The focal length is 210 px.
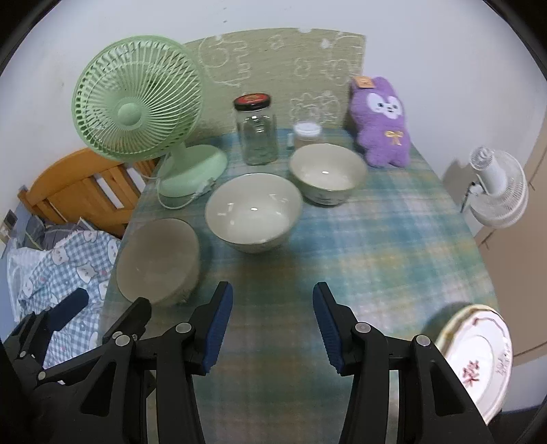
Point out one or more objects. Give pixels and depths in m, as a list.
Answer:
- plaid table (392, 239): 0.296 m

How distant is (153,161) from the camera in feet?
1.618

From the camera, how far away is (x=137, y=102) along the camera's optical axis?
190 mm

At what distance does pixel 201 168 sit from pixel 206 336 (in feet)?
1.293

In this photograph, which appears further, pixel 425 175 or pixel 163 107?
pixel 425 175

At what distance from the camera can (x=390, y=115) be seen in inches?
13.28

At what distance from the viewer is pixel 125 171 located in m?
0.531

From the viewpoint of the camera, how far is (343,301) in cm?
25.1

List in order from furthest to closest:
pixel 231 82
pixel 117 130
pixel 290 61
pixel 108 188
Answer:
pixel 108 188 > pixel 231 82 > pixel 290 61 > pixel 117 130

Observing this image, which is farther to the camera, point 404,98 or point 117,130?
point 404,98

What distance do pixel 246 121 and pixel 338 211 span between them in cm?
22.7

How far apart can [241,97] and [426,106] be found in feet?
1.645

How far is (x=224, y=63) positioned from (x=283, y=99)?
0.164m

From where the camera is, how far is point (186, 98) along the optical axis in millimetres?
228

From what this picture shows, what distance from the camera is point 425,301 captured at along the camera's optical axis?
9.09 inches

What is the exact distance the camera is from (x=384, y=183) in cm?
36.9

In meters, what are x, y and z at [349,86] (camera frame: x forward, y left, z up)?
(0.384, -0.182, 0.348)

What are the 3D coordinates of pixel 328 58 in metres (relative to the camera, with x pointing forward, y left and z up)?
(0.331, -0.124, 0.385)
